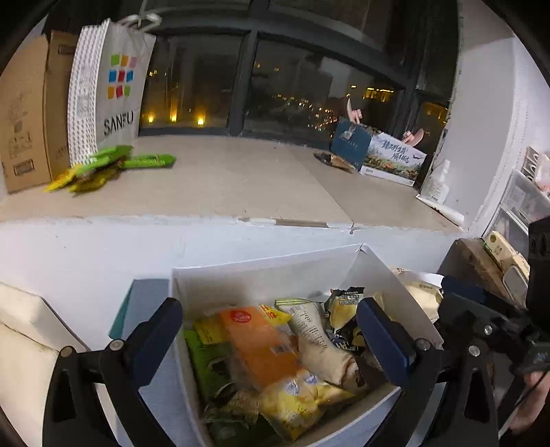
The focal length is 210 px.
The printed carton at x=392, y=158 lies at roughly 24 in from the camera.
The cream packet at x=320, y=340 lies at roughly 10 in from the camera.
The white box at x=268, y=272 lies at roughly 10 in from the camera.
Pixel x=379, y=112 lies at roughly 29 in from the camera.
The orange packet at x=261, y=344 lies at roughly 8 in from the camera.
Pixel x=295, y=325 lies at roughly 11 in from the camera.
